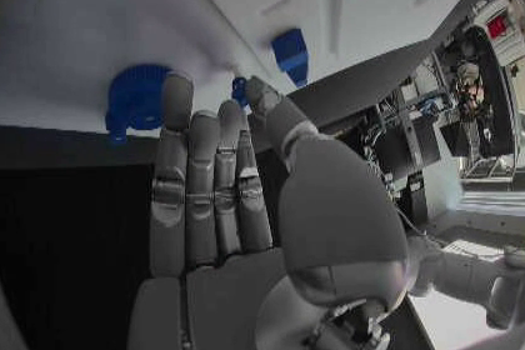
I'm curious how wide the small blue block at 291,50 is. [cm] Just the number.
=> 2.1
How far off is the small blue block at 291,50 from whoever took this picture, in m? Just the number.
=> 0.100
